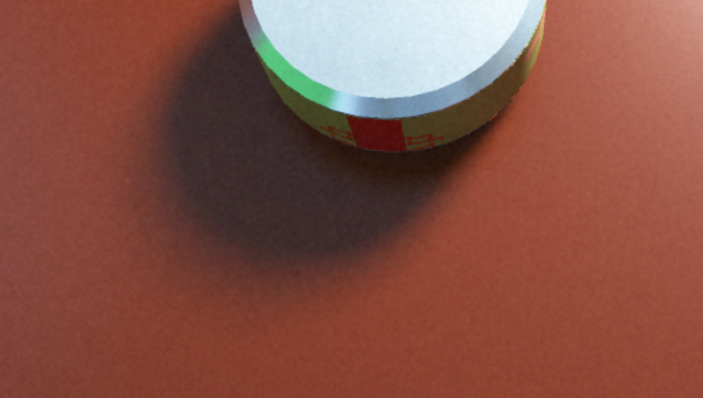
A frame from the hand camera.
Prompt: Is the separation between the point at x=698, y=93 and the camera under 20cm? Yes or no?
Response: no

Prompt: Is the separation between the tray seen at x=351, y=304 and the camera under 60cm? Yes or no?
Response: yes

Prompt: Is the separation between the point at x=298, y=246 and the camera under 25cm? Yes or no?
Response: no

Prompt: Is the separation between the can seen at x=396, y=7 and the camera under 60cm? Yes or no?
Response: yes

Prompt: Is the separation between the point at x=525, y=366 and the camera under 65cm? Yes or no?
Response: yes

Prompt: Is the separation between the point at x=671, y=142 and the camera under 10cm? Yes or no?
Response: no

